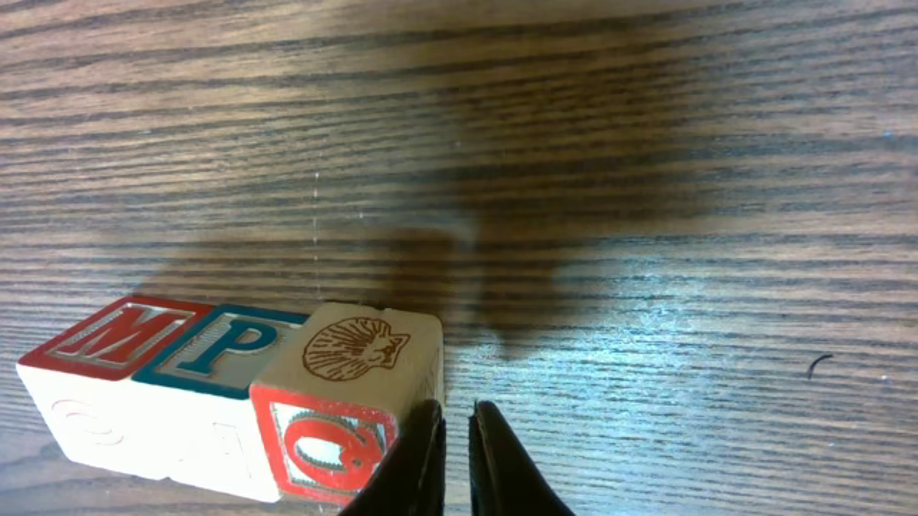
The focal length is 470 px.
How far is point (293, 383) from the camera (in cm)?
8.7
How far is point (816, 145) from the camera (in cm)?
7.4
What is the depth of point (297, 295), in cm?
11.3
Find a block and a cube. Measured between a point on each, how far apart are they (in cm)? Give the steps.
Block: pixel (346, 380), depth ≈ 8.8 cm
Cube: pixel (195, 377), depth ≈ 9.7 cm
Difference across the image ≈ 3.4 cm
Depth difference = 9.7 - 8.8 = 0.9 cm
Distance = √(difference across the image² + depth difference²) = √(3.4² + 0.9²) = 3.5 cm
